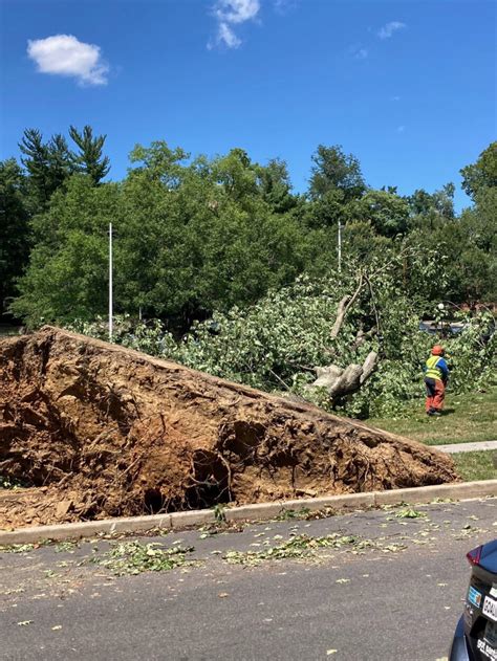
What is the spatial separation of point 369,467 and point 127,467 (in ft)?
8.48

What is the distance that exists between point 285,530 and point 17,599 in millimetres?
2409

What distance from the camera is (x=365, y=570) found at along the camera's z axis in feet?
15.6

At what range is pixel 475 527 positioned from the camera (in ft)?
18.9

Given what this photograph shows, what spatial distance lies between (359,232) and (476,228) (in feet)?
38.6

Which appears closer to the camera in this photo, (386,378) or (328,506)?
(328,506)

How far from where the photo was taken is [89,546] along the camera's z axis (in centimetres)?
571

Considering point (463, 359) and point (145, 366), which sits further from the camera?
point (463, 359)

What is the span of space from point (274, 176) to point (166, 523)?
5862 cm

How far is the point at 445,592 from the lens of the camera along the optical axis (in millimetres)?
4219

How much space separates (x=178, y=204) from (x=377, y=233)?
36.1 m

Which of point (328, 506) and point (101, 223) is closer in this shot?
point (328, 506)

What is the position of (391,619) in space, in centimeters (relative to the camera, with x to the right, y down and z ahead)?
(84, 169, 381)

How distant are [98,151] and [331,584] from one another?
54.4 meters

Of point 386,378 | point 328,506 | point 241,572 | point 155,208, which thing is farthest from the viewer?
point 155,208

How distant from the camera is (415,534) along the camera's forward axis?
562 centimetres

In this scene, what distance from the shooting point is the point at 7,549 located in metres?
5.75

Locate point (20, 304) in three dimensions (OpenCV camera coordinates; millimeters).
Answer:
(-11742, -1350, 33656)

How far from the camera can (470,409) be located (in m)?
12.8

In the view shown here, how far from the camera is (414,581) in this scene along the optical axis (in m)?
4.45

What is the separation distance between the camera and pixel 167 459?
664cm

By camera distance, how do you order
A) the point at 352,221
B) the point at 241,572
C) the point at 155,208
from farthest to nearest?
the point at 352,221 > the point at 155,208 > the point at 241,572

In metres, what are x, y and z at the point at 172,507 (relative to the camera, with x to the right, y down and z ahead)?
(-0.77, 1.79, 6.59)
